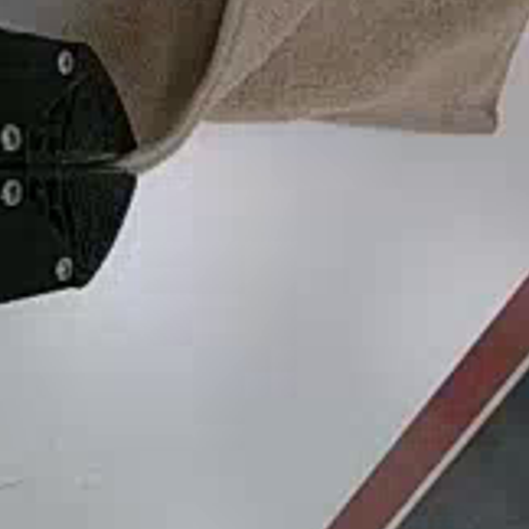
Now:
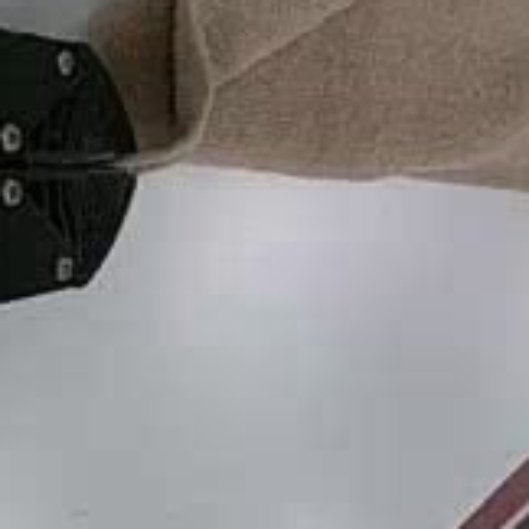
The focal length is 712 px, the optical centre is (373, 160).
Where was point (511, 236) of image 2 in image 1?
[406, 180]
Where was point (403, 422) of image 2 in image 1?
[317, 368]
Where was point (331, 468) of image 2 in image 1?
[253, 419]
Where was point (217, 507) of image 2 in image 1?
[146, 466]
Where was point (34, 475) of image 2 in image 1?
out of view
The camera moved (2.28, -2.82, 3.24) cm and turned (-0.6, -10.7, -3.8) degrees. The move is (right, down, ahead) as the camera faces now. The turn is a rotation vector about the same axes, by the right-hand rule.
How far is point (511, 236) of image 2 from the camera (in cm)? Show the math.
Match in image 1: (406, 180)
Lens distortion: small
Corrected for the turn = (406, 180) rotated by (0.6, 10.7, 3.8) degrees = (541, 180)
Parallax in y = 180 - 236 = -56 px
Pixels from centre = 180 - 160 = 20 px
Depth = (focal length * move down - pixels from centre * move ahead) / parallax = (712 * (-2.82) - 20 * 3.24) / (-56) = (-2007.84 - 64.8) / (-56) = -2072.64 / (-56) = 37.0 cm
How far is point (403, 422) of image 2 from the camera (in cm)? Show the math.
Match in image 1: (317, 368)
Lens distortion: small
Corrected for the turn = (317, 368) rotated by (0.6, 10.7, 3.8) degrees = (437, 360)
Parallax in y = 360 - 422 = -62 px
Pixels from centre = 360 - 160 = 200 px
Depth = (focal length * move down - pixels from centre * move ahead) / parallax = (712 * (-2.82) - 200 * 3.24) / (-62) = (-2007.84 - 648) / (-62) = -2655.84 / (-62) = 42.8 cm
